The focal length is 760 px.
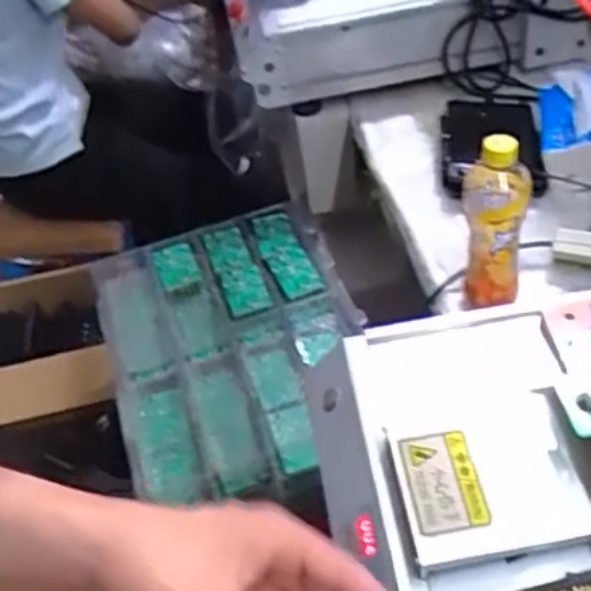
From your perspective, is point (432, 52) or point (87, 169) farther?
point (87, 169)

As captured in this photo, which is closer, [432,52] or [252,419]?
[252,419]

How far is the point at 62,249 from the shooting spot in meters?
1.582

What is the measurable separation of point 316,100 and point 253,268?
285 mm

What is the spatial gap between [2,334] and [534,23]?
109.1cm

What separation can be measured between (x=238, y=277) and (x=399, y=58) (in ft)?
1.379

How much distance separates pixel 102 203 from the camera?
154.9 cm

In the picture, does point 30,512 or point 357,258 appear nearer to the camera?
point 30,512

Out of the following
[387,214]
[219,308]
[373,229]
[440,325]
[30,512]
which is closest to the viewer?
[30,512]

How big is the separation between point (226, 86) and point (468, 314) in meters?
1.067

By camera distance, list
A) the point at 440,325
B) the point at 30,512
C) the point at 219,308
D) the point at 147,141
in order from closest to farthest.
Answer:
the point at 30,512 < the point at 440,325 < the point at 219,308 < the point at 147,141

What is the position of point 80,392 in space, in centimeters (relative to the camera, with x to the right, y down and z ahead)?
(-37.0, 16.9, 133.8)

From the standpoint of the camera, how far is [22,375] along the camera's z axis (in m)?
1.376

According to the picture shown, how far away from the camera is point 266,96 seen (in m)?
1.158

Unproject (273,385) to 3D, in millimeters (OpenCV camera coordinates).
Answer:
(-30, 127, 1064)

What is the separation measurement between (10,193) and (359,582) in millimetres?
1354

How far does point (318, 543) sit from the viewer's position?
0.375 m

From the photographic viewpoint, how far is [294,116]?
1.213m

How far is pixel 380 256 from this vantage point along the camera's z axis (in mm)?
1316

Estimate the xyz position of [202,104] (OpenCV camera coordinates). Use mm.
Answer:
(-192, -397, 1625)

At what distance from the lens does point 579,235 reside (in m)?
0.881

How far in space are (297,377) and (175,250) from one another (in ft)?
1.046

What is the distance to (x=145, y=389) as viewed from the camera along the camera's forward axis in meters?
1.085
